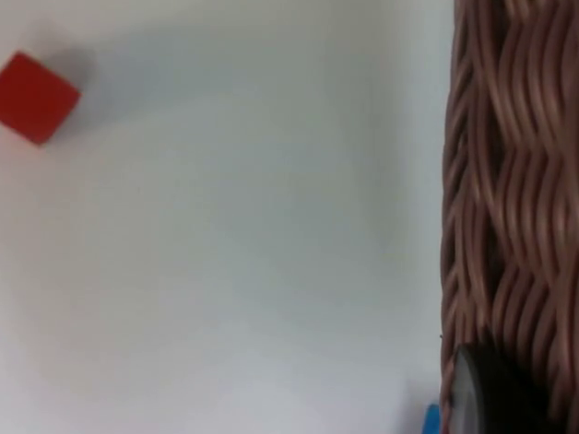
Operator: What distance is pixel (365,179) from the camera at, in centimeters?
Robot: 32.2 cm
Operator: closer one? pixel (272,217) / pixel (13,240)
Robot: pixel (13,240)
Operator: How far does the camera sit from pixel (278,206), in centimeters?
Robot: 30.3 cm
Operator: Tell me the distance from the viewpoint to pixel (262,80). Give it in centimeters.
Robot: 29.6 cm
